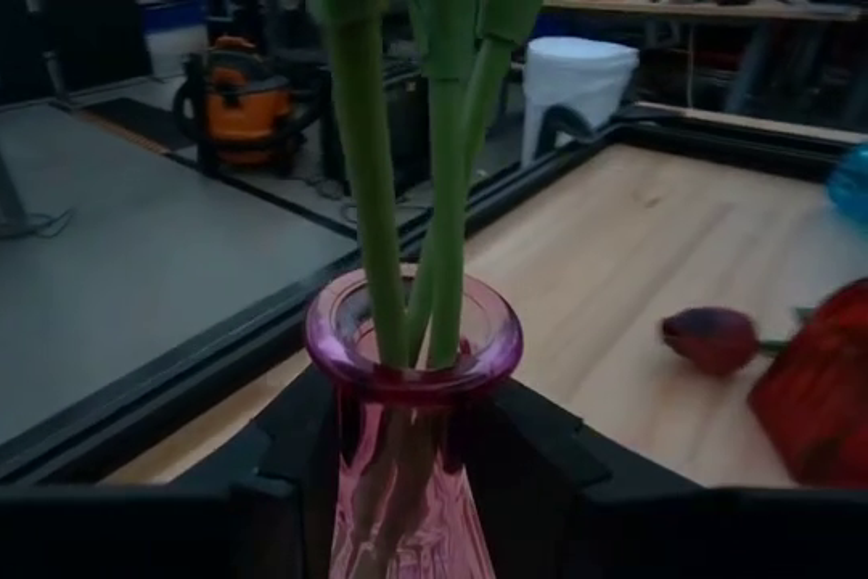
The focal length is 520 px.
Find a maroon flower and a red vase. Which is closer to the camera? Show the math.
Maroon flower: at (708, 335), depth ~ 25.6 cm
Red vase: at (812, 391), depth ~ 21.0 cm
Comparison: 21.0 < 25.6
Answer: red vase
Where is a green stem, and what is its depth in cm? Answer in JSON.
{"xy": [351, 39], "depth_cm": 6.0}
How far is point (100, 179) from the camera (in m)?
2.586
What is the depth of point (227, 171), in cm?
260.2
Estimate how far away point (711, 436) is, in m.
0.237
